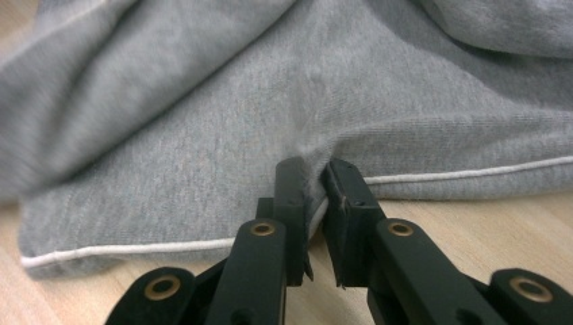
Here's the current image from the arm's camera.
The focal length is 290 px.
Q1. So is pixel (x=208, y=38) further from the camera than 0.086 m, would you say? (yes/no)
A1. yes

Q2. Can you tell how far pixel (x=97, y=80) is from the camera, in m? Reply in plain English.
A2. That's 0.124 m.

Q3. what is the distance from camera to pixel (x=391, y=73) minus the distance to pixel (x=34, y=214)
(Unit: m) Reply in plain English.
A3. Pixel (x=391, y=73) sits 0.028 m further back.

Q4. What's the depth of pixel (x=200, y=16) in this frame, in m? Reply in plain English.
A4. 0.131 m from the camera.

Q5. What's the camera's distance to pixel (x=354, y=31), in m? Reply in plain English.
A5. 0.136 m or so.

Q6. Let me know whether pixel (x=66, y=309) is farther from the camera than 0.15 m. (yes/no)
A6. no

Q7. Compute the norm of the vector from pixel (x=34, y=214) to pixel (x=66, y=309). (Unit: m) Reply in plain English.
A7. Roughly 0.036 m.

